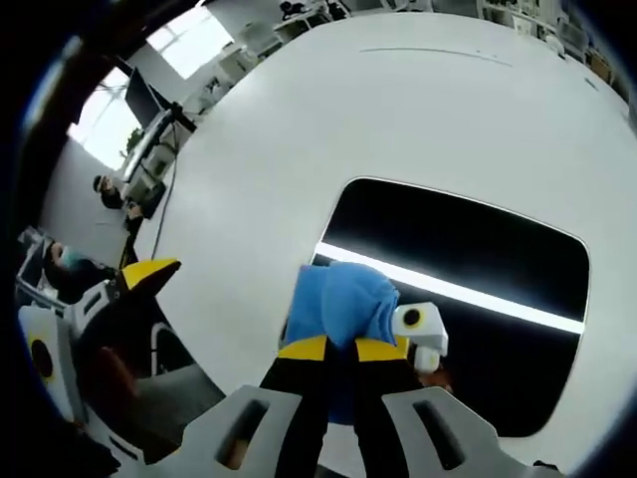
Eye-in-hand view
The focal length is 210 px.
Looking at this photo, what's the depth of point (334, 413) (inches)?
3.6 in.
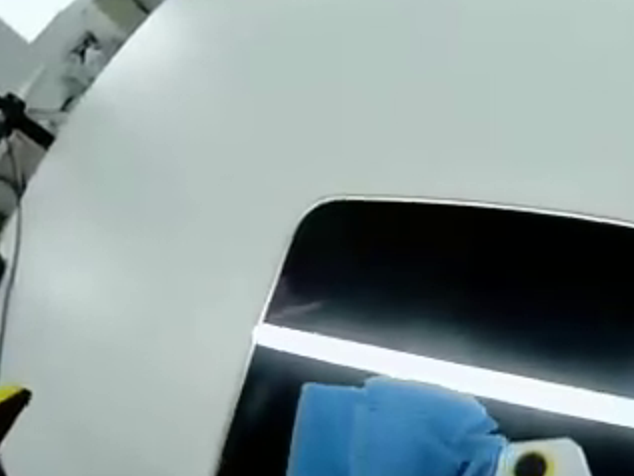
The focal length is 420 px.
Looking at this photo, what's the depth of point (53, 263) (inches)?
13.4 in.
